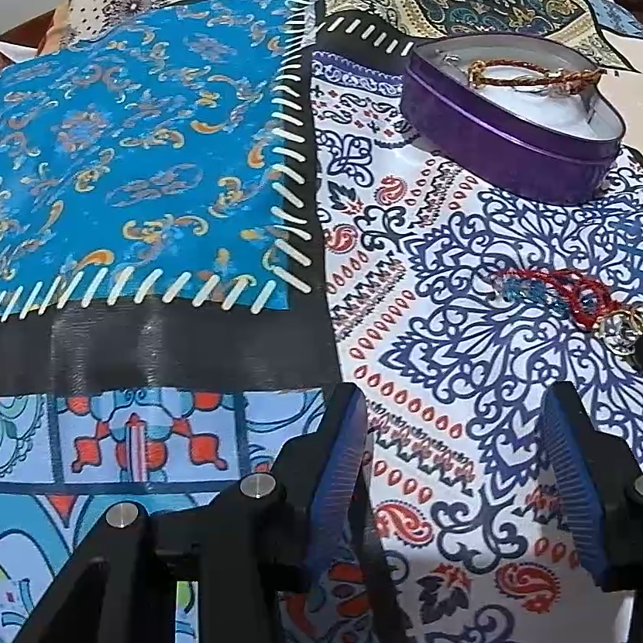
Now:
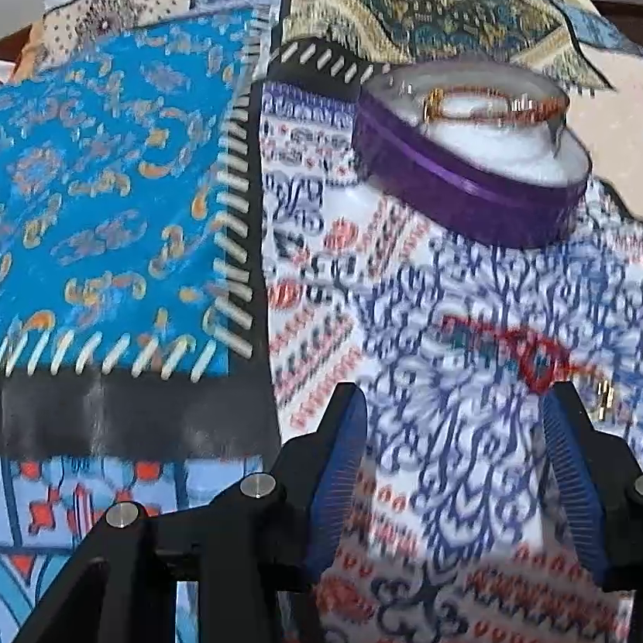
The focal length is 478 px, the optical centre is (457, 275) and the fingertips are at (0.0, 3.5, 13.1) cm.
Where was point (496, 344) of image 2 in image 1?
[544, 284]
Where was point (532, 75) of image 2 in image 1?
[565, 50]
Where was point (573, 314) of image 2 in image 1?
[612, 260]
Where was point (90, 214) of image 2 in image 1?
[144, 165]
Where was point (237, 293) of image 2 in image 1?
[297, 235]
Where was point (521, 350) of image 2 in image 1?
[567, 289]
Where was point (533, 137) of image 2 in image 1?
[567, 106]
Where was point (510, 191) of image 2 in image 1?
[553, 147]
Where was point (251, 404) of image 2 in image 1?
[310, 339]
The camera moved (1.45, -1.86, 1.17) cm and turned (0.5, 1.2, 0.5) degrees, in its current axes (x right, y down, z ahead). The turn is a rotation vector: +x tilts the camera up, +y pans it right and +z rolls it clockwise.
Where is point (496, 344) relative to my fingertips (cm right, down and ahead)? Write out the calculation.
Match in image 1: (544, 284)
Lens distortion: small
With the camera's turn undone = (544, 284) rotated by (-0.5, -1.2, -0.5) degrees = (534, 287)
Parallax in y = 287 - 344 = -57 px
Pixels from centre = 287 - 275 = 12 px
Depth = (focal length · move down - pixels from centre · move ahead) / parallax = (478 · (-1.86) - 12 · 1.17) / (-57) = (-889.08 - 14.04) / (-57) = -903.12 / (-57) = 15.8 cm
Right of the camera = (x - centre x) · depth / focal length = (496 - 457) · 15.8 / 478 = 1.3 cm
Down from the camera = (y - centre y) · depth / focal length = (344 - 275) · 15.8 / 478 = 2.3 cm
Offset = (right, down, depth) - fingertips = (1.3, 2.3, 15.8) - (0.0, 3.5, 13.1) = (1.3, -1.2, 2.7) cm
Between the fingers? no
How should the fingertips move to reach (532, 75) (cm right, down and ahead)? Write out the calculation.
Match in image 1: (565, 50)
Lens distortion: too large to triangulate
Depth by eye ≈ 22.1 cm
Right of the camera ≈ 3.8 cm
Down from the camera ≈ -10.0 cm
Offset = (right, down, depth) - fingertips = (3.8, -10.0, 22.1) - (0.0, 3.5, 13.1) = (3.8, -13.5, 9.0) cm
Between the fingers? no
